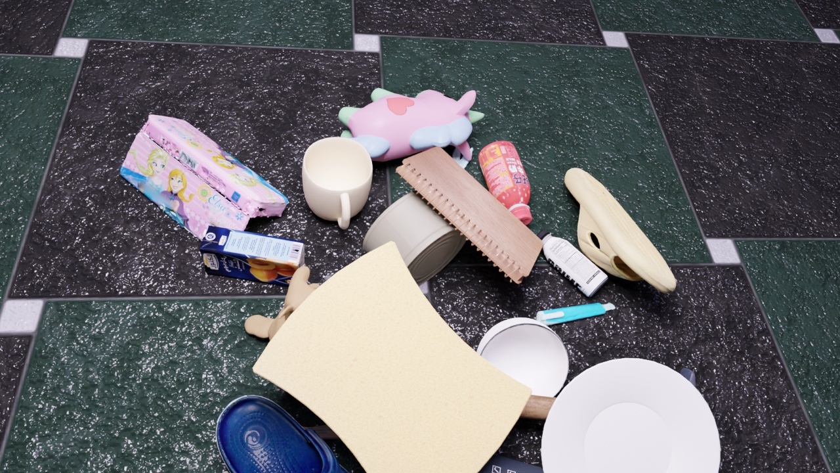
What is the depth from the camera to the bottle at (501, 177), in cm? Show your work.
Edges: (493, 142), (526, 225)
Real size across the line of sight ≈ 13.8 cm
Size in pixels = √((526 − 493)² + (225 − 142)²) = 89 px
Focal length ≈ 600 px
Depth = focal length × real size / size in pixels = 600 × 13.8 / 89 = 93.0 cm
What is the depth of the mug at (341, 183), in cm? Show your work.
Edges: (341, 137), (341, 229)
Real size across the line of sight ≈ 13.1 cm
Size in pixels = 229 − 137 = 92 px
Depth = focal length × real size / size in pixels = 600 × 13.1 / 92 = 85.4 cm
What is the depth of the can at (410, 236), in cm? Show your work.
Edges: (381, 213), (442, 268)
Real size across the line of sight ≈ 11.1 cm
Size in pixels = √((442 − 381)² + (268 − 213)²) = 82 px
Depth = focal length × real size / size in pixels = 600 × 11.1 / 82 = 81.2 cm
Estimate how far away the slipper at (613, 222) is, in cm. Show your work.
Edges: (567, 170), (670, 291)
Real size across the line of sight ≈ 23.2 cm
Size in pixels = √((670 − 567)² + (291 − 170)²) = 159 px
Depth = focal length × real size / size in pixels = 600 × 23.2 / 159 = 87.5 cm
